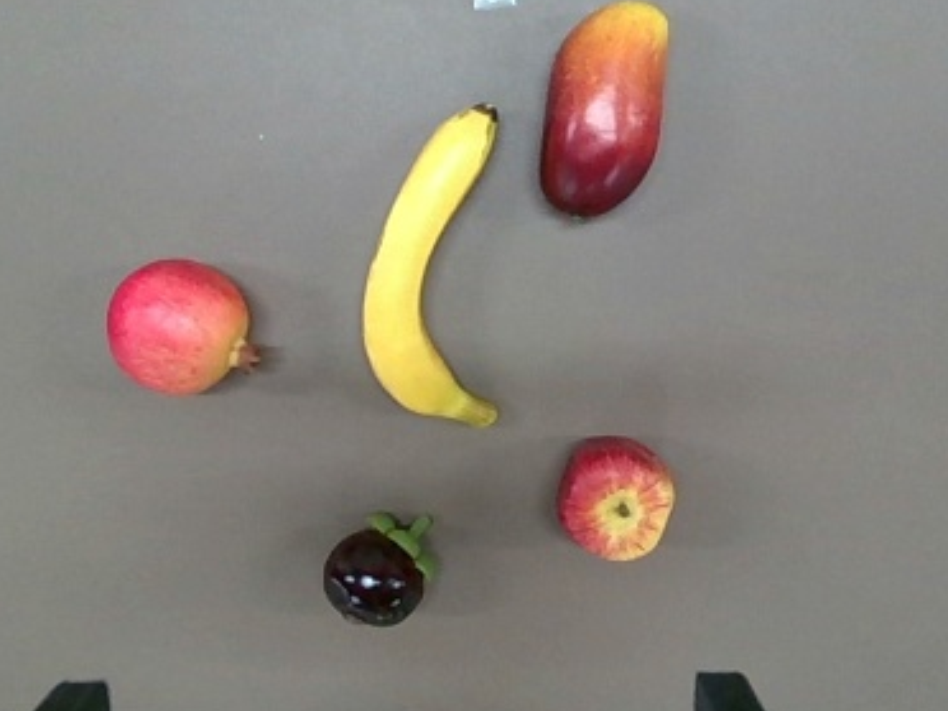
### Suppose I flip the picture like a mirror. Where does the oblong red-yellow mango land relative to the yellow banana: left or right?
left

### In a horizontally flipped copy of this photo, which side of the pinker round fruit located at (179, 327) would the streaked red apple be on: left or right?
left

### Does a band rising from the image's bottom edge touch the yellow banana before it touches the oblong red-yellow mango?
yes

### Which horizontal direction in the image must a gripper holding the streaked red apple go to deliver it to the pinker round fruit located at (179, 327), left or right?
left

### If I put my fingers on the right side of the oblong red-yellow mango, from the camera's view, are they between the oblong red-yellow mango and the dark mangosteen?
no

